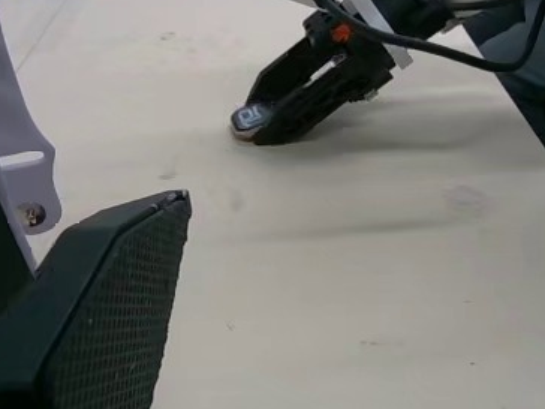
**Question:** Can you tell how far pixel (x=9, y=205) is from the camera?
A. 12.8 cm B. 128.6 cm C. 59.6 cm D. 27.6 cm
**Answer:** A

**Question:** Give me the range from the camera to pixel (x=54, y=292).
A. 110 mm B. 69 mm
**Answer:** B

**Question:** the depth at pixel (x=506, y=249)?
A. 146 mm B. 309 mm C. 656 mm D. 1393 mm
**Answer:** B

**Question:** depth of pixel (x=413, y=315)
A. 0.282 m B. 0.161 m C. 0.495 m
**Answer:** A

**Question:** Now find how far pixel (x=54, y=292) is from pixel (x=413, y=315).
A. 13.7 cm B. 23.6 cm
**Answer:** B

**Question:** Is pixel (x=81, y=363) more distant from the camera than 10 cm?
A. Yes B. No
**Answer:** B

